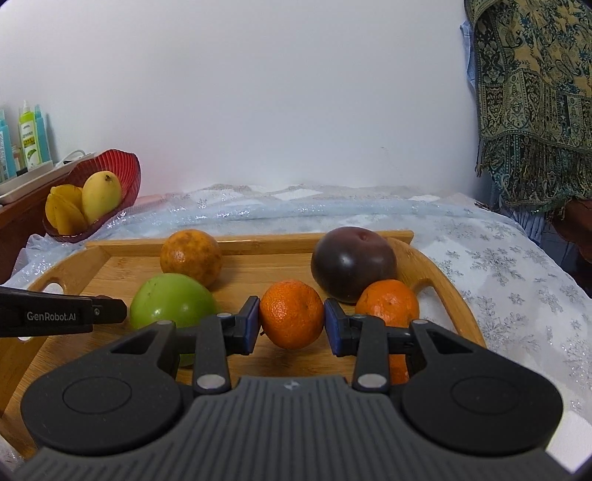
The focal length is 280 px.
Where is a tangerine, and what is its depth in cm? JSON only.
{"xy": [291, 308], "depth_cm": 12.6}
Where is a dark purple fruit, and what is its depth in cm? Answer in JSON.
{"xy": [350, 258], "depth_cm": 18.7}
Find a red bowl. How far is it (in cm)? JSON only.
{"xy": [124, 164], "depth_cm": 43.4}
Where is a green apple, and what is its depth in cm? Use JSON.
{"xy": [171, 296], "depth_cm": 14.1}
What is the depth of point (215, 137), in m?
0.556
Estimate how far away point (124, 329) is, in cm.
18.1
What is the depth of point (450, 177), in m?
0.559
